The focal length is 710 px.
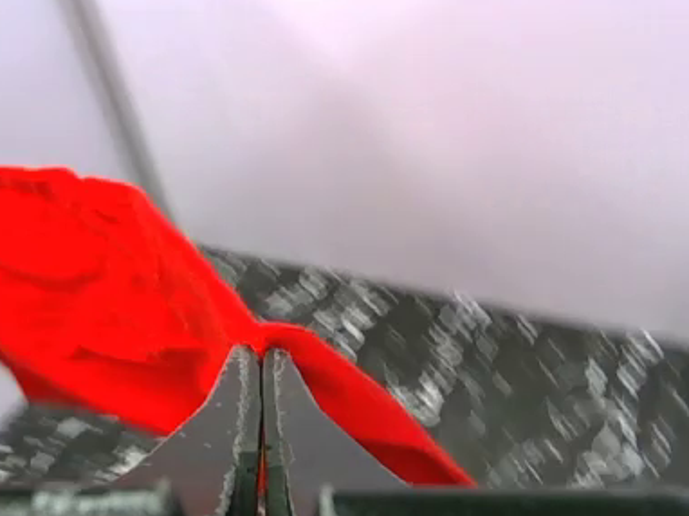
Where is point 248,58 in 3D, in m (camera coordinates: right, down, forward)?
(-0.125, -0.255, 0.902)

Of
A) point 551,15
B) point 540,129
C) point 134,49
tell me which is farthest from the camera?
point 134,49

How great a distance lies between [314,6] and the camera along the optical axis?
811 millimetres

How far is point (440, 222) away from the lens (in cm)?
92.2

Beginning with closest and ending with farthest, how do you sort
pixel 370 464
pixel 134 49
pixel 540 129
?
pixel 370 464 < pixel 540 129 < pixel 134 49

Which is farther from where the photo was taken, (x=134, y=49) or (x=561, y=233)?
(x=134, y=49)

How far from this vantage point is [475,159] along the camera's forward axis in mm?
839

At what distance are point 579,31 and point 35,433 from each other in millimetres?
798

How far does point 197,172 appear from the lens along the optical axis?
1.091m

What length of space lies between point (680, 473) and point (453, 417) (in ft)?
0.747

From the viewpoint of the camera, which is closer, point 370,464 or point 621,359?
point 370,464

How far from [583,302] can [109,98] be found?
73.3 cm

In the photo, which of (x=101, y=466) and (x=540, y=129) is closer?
(x=540, y=129)

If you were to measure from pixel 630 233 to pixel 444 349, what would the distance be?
0.253 m

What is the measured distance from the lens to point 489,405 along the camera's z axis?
82.1 centimetres

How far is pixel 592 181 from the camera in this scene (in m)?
0.785

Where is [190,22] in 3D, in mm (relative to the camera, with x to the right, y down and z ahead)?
(-202, -307, 912)

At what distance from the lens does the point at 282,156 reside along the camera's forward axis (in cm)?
98.1

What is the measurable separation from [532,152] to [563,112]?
5.9 centimetres

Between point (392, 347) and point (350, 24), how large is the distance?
39.9 cm

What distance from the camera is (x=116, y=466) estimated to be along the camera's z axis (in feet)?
2.722

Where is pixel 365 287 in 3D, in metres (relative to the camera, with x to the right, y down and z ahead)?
(0.028, 0.043, 1.031)

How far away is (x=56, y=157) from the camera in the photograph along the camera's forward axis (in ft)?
3.268
